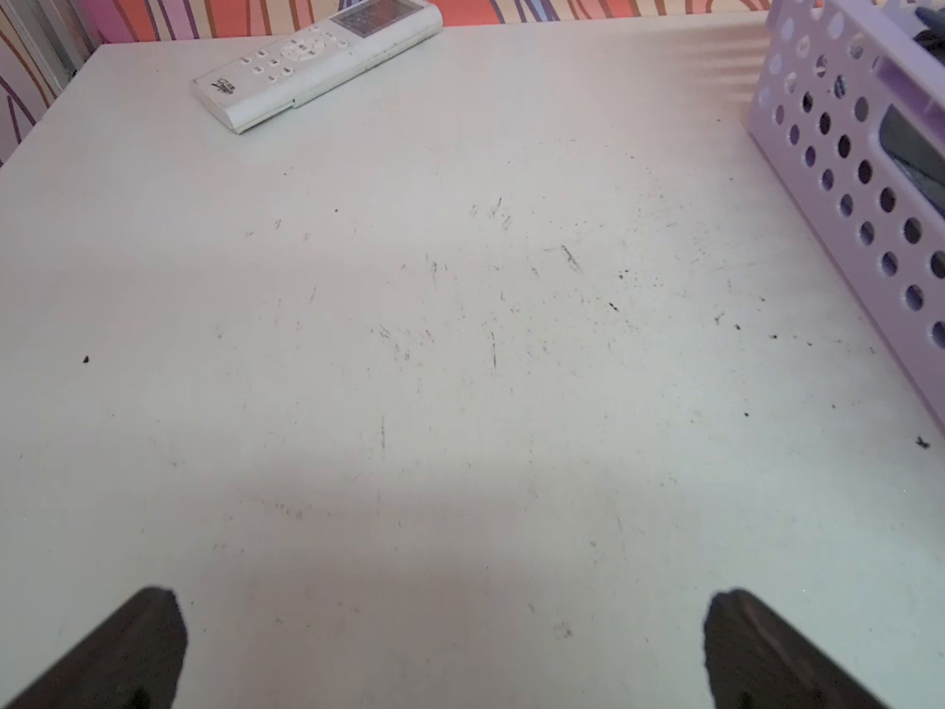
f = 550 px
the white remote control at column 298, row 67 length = 0.155 m
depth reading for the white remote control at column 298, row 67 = 0.331 m
